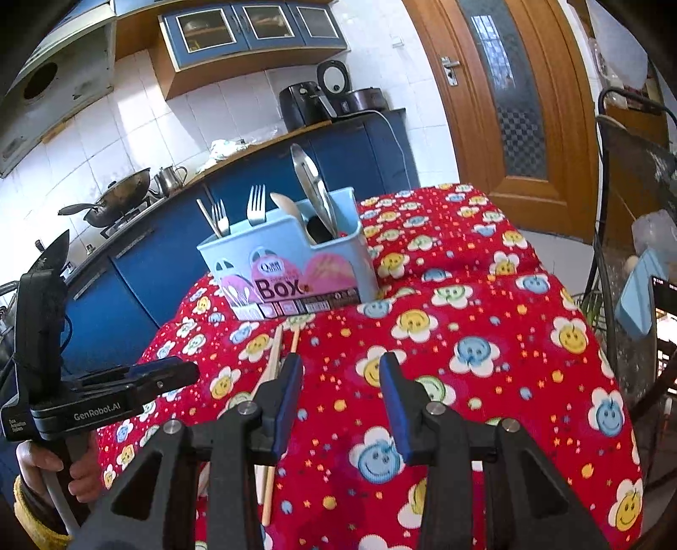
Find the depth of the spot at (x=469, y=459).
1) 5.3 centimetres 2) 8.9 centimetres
1

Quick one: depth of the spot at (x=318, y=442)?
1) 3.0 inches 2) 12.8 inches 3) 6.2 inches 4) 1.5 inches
3

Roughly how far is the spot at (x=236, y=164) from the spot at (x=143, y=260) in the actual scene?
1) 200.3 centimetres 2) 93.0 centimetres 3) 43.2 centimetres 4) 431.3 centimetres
3

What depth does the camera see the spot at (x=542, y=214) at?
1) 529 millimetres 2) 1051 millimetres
2

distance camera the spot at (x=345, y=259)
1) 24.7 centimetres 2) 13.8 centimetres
1

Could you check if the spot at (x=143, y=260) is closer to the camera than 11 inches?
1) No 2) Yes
1

